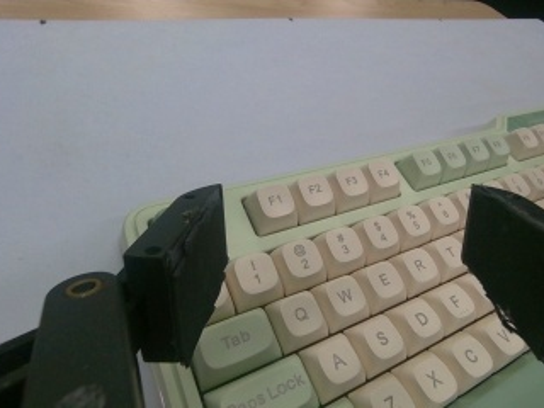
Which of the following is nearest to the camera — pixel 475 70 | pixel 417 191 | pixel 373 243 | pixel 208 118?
pixel 373 243

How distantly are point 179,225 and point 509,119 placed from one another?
24.5 cm

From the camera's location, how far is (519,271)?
0.076 meters

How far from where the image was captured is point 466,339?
131 mm

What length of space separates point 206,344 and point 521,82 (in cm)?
39.4

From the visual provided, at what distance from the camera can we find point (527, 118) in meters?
0.241

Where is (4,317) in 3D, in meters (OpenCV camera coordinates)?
(-0.098, 0.042, 0.145)

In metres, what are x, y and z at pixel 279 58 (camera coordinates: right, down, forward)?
(0.007, -0.117, 0.297)

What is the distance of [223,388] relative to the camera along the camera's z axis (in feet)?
0.364

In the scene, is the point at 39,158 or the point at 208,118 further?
the point at 208,118

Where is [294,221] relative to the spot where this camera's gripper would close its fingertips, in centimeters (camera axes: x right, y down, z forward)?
(-1.1, 0.5, 4.3)

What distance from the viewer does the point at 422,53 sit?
35.1cm

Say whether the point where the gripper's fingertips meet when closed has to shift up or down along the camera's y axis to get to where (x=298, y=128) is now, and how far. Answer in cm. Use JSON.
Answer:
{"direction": "up", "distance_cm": 5.2}

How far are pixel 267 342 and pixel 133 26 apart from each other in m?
0.274

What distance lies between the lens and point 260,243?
0.147 meters

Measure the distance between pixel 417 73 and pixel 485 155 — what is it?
15.9 centimetres

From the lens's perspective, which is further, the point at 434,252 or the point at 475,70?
the point at 475,70

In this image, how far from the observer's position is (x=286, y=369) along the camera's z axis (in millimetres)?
115

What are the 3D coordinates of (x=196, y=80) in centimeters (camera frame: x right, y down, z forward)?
(-5.1, -8.5, 26.0)

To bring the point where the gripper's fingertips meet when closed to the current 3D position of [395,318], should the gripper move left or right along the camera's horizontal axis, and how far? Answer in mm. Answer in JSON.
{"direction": "right", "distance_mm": 25}

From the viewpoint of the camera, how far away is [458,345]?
0.421 feet

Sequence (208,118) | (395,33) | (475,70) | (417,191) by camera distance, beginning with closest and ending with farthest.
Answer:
(417,191), (208,118), (475,70), (395,33)

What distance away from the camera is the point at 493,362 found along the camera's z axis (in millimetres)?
127

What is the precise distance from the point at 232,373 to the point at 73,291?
6.2 cm

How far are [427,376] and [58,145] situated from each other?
0.669 feet

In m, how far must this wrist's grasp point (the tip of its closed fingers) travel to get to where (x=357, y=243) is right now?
0.041

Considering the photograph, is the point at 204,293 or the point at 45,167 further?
the point at 45,167
